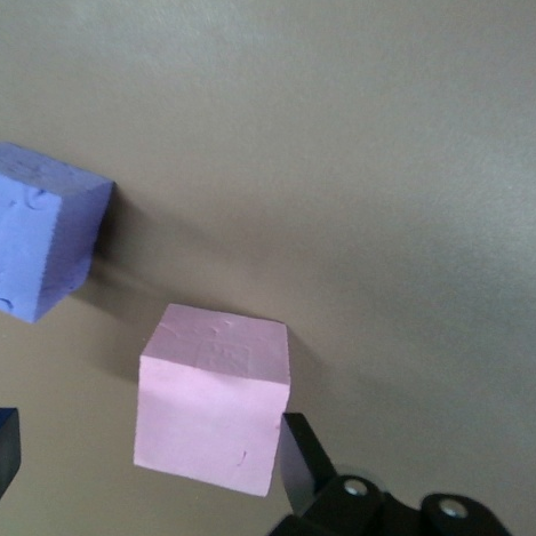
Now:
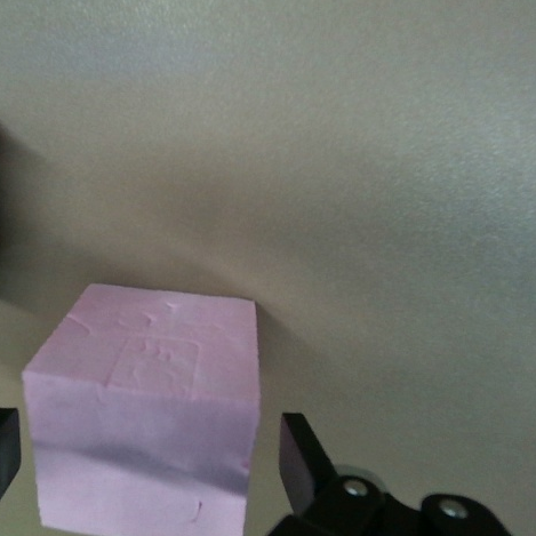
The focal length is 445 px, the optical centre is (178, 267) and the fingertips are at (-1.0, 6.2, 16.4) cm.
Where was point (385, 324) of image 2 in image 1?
[378, 346]
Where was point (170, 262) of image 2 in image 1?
[227, 293]
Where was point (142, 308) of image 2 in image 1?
[208, 322]
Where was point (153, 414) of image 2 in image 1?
[221, 388]
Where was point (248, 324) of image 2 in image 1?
[282, 338]
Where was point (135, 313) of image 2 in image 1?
[204, 326]
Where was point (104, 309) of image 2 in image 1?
[183, 321]
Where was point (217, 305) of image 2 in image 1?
[260, 325]
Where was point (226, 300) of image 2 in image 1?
[266, 321]
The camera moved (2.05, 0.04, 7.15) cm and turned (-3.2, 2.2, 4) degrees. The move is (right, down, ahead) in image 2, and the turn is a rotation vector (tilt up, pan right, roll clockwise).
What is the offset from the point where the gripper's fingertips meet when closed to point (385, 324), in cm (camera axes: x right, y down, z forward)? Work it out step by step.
Same point in image 1: (378, 346)
Lens distortion: small
Without the rotation = (378, 346) rotated by (3.2, -2.2, -4) degrees = (360, 306)
Disparity in x = 360 - 385 = -25 px
Pixels from centre = 360 - 178 = 182 px
Depth = (focal length * move right - pixels from centre * move ahead) / disparity = (445 * 2.05 - 182 * 7.15) / (-25) = (912.25 - 1301.3) / (-25) = -389.05 / (-25) = 15.6 cm
Right of the camera = (x - centre x) * depth / focal length = (385 - 178) * 15.6 / 445 = 7.3 cm
Down from the camera = (y - centre y) * depth / focal length = (324 - 267) * 15.6 / 445 = 2.0 cm
Offset = (right, down, depth) - fingertips = (7.3, 2.0, 15.6) - (-1.0, 6.2, 16.4) = (8.3, -4.2, -0.8) cm
Between the fingers? no
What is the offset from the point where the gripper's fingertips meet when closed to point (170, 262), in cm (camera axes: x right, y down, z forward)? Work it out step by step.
Same point in image 1: (227, 293)
Lens distortion: small
Without the rotation = (227, 293) rotated by (3.2, -2.2, -4) degrees = (211, 265)
Disparity in x = 211 - 170 = 41 px
Pixels from centre = 211 - 178 = 33 px
Depth = (focal length * move right - pixels from centre * move ahead) / disparity = (445 * 2.05 - 33 * 7.15) / 41 = (912.25 - 235.95) / 41 = 676.3 / 41 = 16.5 cm
Right of the camera = (x - centre x) * depth / focal length = (170 - 178) * 16.5 / 445 = -0.3 cm
Down from the camera = (y - centre y) * depth / focal length = (262 - 267) * 16.5 / 445 = -0.2 cm
Offset = (right, down, depth) - fingertips = (-0.3, -0.2, 16.5) - (-1.0, 6.2, 16.4) = (0.7, -6.4, 0.1) cm
Between the fingers? no
